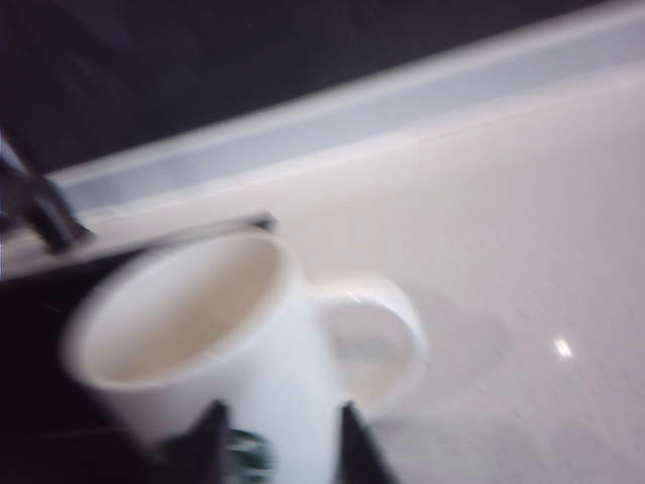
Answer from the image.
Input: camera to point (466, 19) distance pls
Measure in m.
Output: 0.442
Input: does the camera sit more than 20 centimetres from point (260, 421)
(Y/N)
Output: N
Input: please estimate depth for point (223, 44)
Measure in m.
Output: 0.464
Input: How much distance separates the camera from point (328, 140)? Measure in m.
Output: 0.488
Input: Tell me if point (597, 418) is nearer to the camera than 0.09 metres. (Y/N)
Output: N
